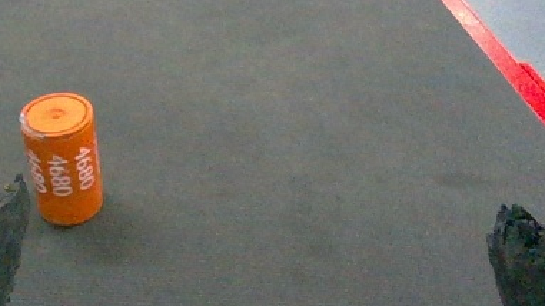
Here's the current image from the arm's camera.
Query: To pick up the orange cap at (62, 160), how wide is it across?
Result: 4.4 centimeters.
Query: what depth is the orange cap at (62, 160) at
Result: 35.7 centimeters.
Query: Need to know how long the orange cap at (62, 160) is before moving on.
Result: 9.1 centimeters.
